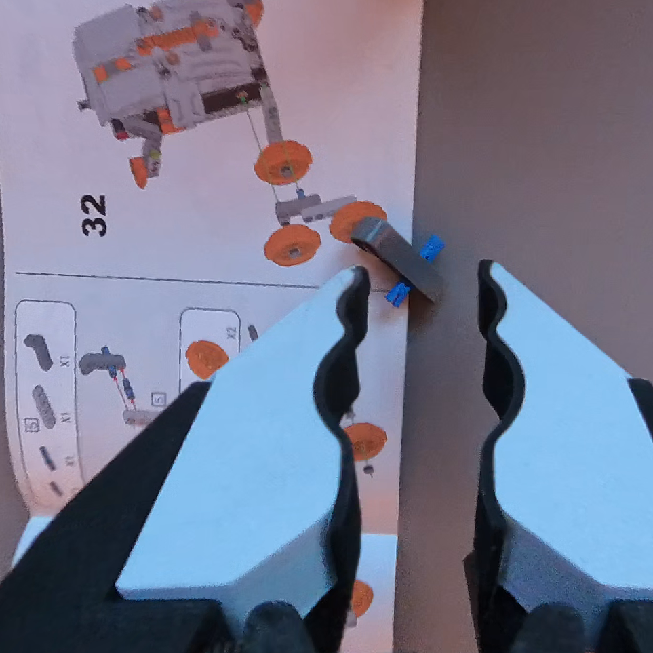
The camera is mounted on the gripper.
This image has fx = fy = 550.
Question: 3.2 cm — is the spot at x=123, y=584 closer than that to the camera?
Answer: no

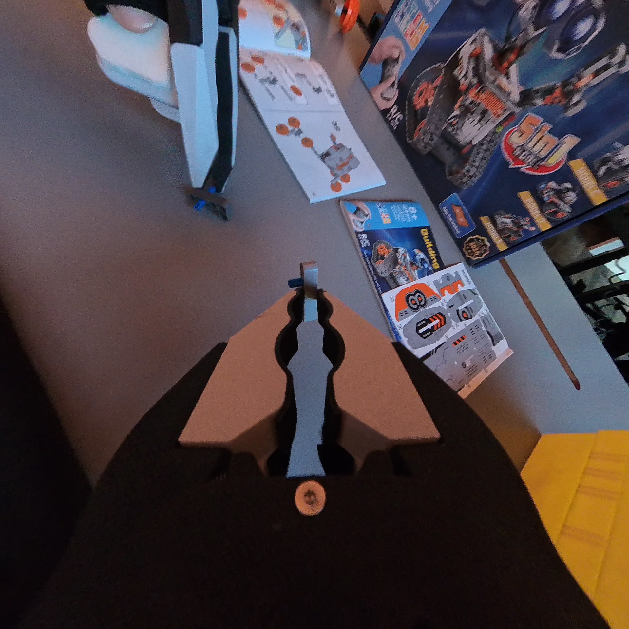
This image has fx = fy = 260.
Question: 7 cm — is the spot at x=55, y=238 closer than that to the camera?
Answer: no

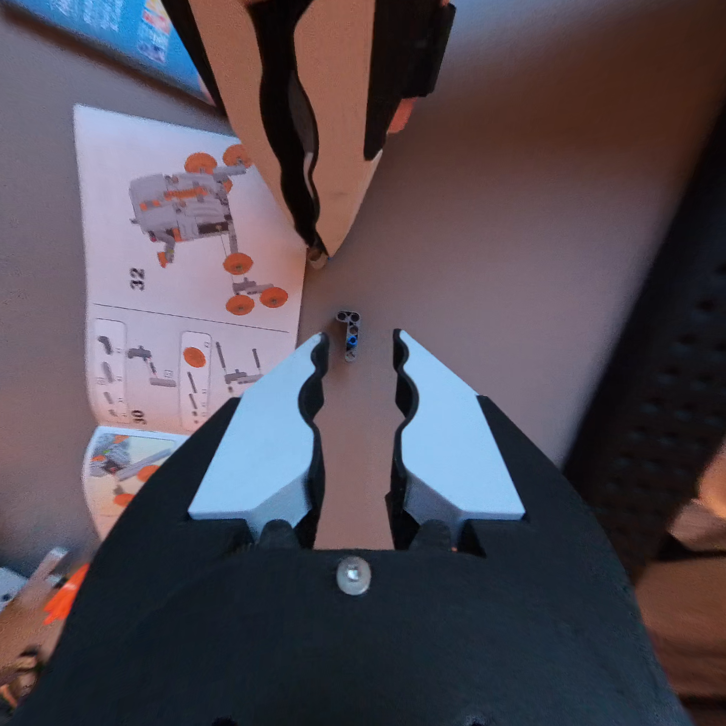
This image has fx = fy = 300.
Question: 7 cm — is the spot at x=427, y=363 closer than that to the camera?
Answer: no

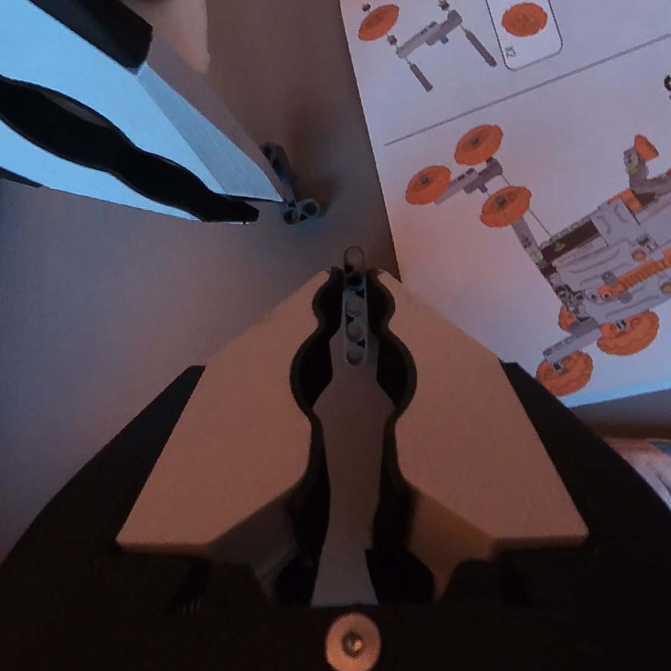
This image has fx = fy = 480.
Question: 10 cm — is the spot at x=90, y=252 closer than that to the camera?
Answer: no

